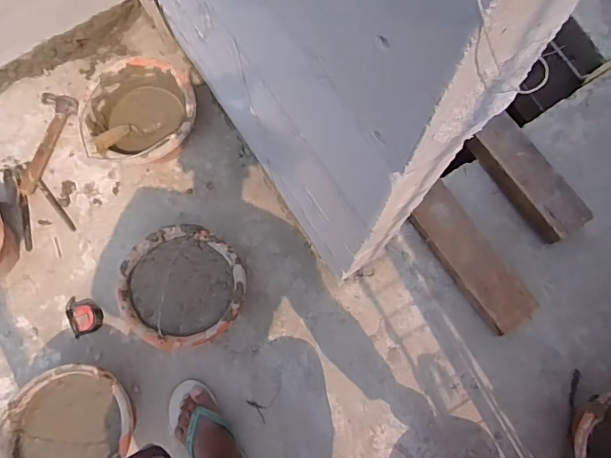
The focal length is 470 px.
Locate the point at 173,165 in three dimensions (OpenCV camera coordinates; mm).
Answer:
(-338, -163, 1224)

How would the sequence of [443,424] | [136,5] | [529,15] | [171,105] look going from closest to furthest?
[529,15]
[443,424]
[171,105]
[136,5]

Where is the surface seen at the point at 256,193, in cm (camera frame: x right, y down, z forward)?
(-12.3, -9.1, 120.9)

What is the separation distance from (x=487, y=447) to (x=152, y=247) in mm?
886

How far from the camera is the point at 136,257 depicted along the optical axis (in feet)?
3.376

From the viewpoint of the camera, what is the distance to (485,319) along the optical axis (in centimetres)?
108.5

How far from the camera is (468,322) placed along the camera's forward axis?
1122 mm

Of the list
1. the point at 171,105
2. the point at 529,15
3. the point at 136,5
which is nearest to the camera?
the point at 529,15

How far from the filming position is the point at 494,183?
1153mm

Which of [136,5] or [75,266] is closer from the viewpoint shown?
[75,266]

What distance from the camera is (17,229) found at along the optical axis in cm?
119.4

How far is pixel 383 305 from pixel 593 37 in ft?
3.215

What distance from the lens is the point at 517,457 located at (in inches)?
41.65

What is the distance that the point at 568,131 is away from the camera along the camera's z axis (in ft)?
3.989

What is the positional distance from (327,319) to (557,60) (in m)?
0.940

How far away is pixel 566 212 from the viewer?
1.088 m

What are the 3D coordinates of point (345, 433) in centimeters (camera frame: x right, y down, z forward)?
(9.5, 47.3, 108.2)

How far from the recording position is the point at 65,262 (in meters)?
1.187

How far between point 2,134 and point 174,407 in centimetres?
82.6

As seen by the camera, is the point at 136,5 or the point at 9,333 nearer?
the point at 9,333

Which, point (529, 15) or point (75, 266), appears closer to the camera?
point (529, 15)

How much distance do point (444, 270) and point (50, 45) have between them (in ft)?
3.846

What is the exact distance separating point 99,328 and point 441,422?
0.834 meters
